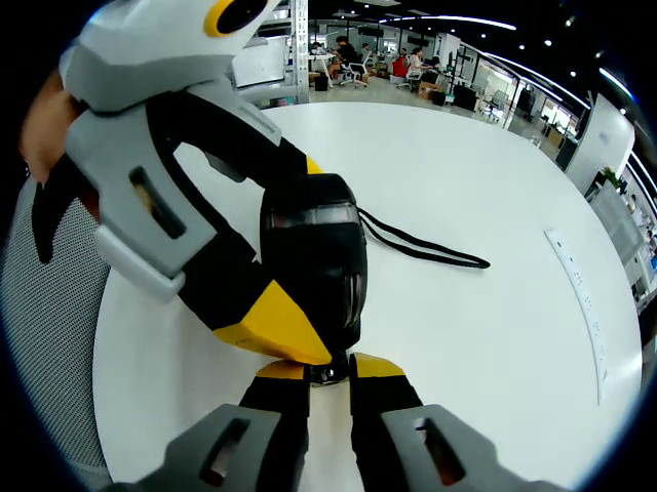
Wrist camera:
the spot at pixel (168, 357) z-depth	11.4 centimeters
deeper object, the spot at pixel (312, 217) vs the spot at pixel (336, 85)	The spot at pixel (336, 85)
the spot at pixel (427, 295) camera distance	15.0 centimeters
